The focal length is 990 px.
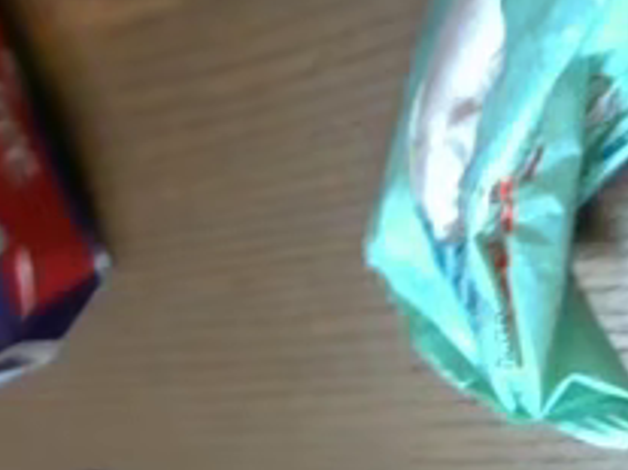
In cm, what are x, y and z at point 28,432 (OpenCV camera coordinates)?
(-8.0, 5.6, 30.7)

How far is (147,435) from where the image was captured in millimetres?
282

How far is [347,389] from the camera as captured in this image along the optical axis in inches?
9.37

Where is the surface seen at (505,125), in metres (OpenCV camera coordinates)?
(0.025, -0.014, 0.124)

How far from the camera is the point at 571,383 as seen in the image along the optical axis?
5.46 inches

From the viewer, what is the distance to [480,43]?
4.96 inches

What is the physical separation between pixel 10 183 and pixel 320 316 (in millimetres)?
71

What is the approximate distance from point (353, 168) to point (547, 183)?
0.259 ft

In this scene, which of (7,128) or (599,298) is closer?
(599,298)

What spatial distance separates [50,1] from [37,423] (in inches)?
5.28

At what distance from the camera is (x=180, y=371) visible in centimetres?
26.3

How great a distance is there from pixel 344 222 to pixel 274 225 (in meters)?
0.018

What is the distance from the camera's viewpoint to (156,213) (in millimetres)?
237

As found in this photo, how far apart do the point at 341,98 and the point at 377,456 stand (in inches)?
3.76

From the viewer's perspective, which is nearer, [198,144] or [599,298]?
[599,298]

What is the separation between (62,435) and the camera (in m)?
0.301

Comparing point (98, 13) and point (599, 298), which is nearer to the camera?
point (599, 298)

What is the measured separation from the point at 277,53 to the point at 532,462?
107mm

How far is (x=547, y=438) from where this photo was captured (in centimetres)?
21.5

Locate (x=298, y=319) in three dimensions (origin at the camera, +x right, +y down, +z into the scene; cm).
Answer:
(-0.2, 1.9, 23.3)

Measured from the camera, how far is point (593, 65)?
0.119 meters
